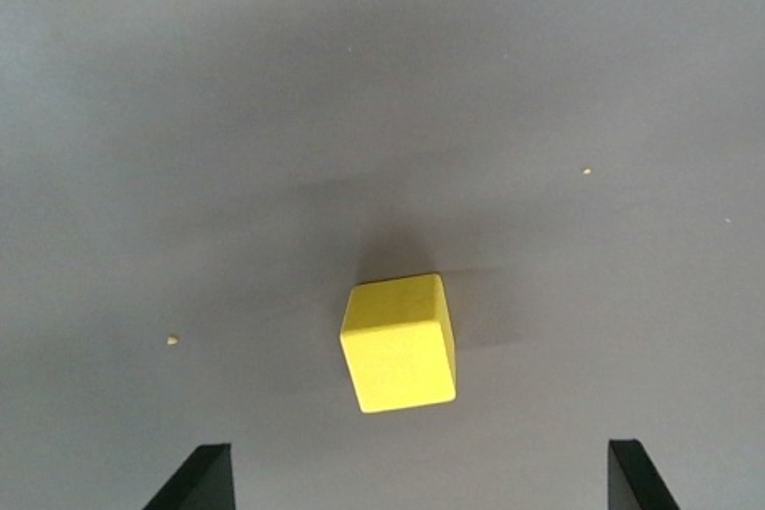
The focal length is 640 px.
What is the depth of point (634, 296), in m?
0.355
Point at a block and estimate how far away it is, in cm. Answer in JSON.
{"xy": [398, 343], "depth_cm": 30.9}
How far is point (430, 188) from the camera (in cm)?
32.8
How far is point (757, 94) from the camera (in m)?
0.310
